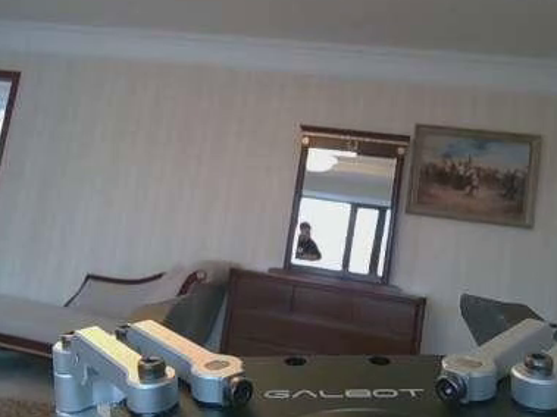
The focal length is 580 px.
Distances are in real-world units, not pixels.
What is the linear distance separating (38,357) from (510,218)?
10.651 feet

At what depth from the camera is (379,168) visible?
12.410 feet

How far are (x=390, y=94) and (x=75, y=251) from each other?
246.8 cm

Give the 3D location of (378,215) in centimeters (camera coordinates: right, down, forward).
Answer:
(64.8, 3.7, 376.1)

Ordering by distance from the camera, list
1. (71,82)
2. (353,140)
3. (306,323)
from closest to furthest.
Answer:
(306,323), (353,140), (71,82)

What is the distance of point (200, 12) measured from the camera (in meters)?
3.69

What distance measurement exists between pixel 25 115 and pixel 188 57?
1344 mm

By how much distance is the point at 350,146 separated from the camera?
3.83 m

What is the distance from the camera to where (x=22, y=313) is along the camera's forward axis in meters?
3.65

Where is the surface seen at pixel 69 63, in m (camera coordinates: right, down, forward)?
(-1.581, -1.102, 4.368)

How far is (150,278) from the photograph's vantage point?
403.5 cm

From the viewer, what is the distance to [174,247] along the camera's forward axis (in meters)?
4.05

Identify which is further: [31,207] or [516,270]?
[31,207]

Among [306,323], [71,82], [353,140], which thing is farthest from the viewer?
[71,82]

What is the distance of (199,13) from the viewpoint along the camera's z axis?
146.37 inches

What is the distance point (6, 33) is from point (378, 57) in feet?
9.53

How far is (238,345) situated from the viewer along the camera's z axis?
3.42 m

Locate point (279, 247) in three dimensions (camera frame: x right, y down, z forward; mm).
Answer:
(11, 252, 3896)

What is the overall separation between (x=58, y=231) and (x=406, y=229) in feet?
8.10

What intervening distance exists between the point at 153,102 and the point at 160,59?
1.060 ft

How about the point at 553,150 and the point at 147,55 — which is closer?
the point at 553,150

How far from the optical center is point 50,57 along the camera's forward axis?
440.5cm
